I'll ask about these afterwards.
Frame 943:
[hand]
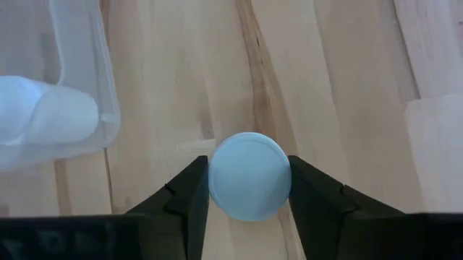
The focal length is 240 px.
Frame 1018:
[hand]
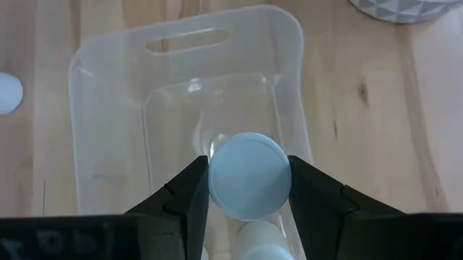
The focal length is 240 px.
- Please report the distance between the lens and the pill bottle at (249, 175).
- roughly 96 mm
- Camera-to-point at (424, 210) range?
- roughly 191 mm
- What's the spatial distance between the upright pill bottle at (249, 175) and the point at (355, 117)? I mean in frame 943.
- roughly 108 mm
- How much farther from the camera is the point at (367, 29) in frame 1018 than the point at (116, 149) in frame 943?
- 31 mm
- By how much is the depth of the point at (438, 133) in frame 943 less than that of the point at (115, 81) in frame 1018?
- 63 mm
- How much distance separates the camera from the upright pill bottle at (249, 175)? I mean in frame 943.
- roughly 96 mm
